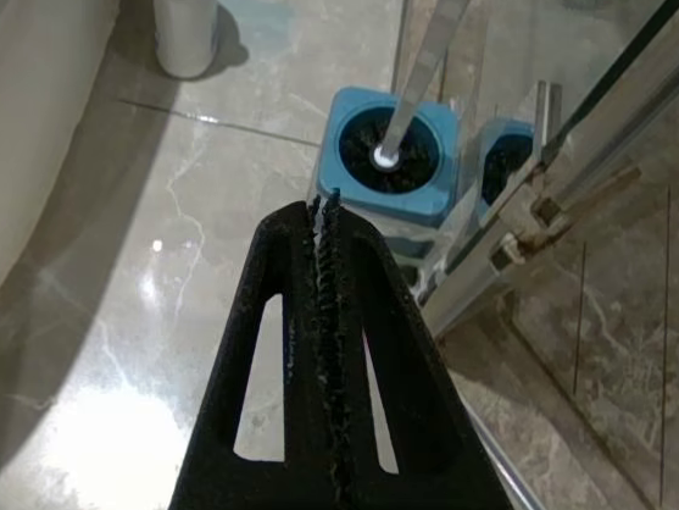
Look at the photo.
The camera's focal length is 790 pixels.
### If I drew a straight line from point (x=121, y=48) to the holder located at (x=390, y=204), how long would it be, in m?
approx. 0.381 metres

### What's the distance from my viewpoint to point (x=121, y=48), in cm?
approx. 80.4 centimetres

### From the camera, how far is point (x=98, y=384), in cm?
approx. 67.6 centimetres

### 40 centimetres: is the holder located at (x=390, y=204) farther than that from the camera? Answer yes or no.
yes

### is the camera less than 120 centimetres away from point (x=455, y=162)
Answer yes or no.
yes

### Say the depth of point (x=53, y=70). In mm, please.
approx. 656 millimetres

